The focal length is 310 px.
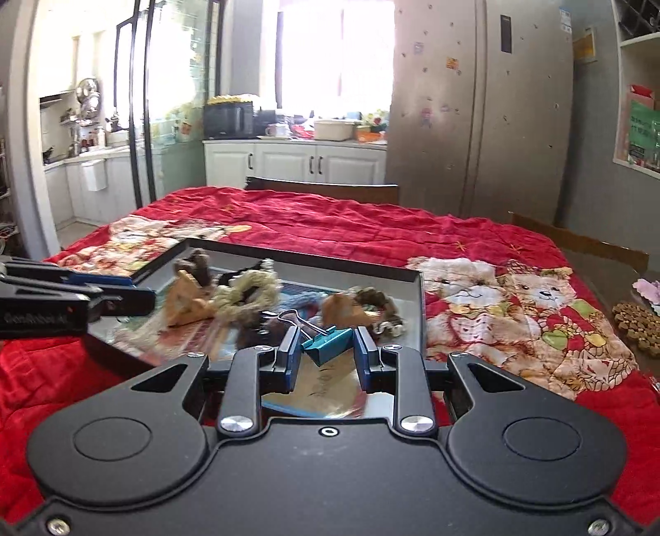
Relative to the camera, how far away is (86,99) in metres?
2.46

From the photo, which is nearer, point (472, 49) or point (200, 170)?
point (472, 49)

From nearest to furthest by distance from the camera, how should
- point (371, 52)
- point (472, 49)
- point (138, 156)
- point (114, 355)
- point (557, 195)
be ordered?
point (114, 355) → point (472, 49) → point (557, 195) → point (138, 156) → point (371, 52)

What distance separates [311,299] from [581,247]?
72.5 centimetres

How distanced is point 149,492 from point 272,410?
5.67 inches

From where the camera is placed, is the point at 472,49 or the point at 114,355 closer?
the point at 114,355

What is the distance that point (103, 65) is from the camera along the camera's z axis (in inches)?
96.54

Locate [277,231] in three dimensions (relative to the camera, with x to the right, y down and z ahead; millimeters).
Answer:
(-87, -49, 526)

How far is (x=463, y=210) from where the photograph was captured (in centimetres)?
135.4

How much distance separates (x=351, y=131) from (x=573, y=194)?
1.40 m

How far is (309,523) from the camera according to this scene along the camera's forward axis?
33mm

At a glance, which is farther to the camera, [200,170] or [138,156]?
[200,170]

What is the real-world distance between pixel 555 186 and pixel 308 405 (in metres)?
1.52

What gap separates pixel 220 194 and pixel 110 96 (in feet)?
11.73

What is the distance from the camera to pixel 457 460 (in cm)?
4.3

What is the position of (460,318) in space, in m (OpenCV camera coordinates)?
(0.148, 0.065, 0.319)

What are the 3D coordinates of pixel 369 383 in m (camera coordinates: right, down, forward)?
(0.014, 0.041, 0.097)

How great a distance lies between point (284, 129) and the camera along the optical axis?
6.366 ft

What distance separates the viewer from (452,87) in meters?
1.14

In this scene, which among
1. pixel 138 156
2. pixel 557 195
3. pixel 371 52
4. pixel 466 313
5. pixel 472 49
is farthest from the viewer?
pixel 371 52

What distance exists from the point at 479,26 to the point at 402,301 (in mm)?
1410

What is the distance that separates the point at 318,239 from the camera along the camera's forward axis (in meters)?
0.51

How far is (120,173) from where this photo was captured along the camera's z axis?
7.065 ft
